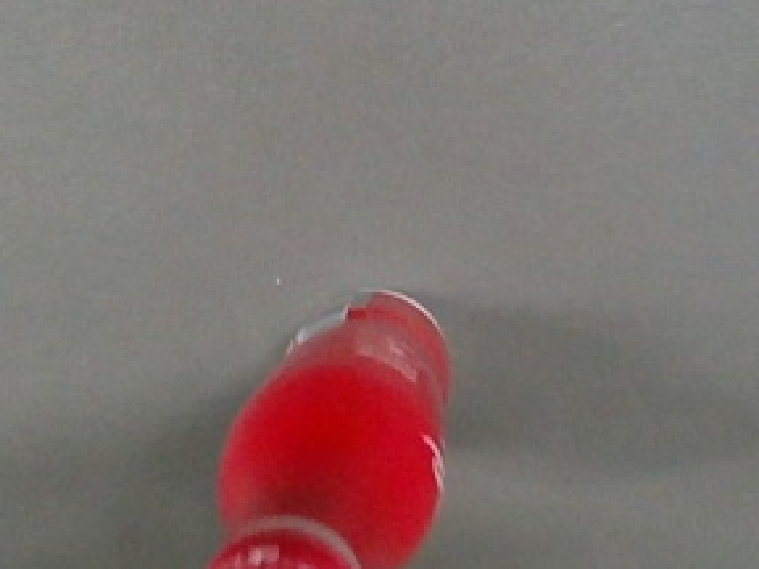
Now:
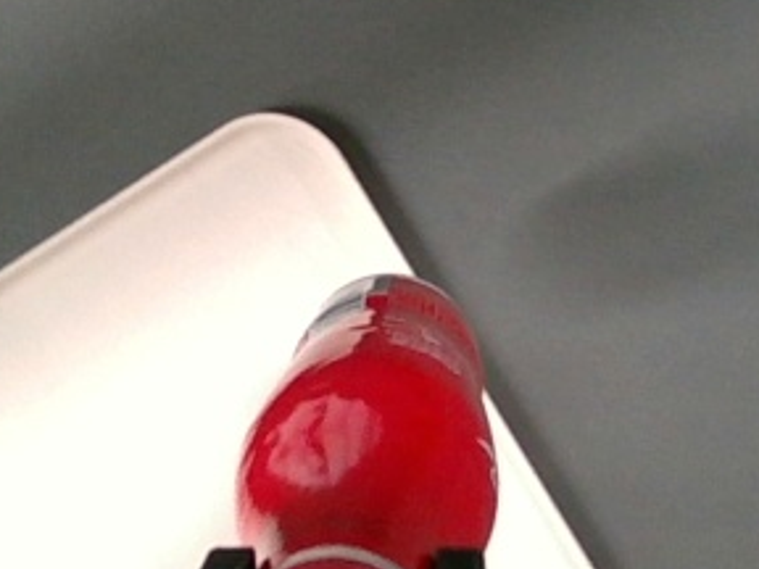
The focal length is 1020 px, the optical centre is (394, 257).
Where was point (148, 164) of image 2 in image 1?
out of view
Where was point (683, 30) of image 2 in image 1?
out of view
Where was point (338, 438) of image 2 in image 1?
out of view
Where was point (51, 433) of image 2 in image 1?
out of view
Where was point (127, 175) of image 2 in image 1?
out of view
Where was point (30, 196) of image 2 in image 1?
out of view
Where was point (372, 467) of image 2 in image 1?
moved
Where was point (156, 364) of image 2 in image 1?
out of view
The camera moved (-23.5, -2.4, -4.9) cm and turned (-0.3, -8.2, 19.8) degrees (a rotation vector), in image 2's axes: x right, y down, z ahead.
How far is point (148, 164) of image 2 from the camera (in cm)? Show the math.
Same point in image 1: out of view, so can't triangulate
Depth ≈ 41.2 cm
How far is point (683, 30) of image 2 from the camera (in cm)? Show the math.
Same point in image 1: out of view, so can't triangulate
Depth ≈ 37.7 cm
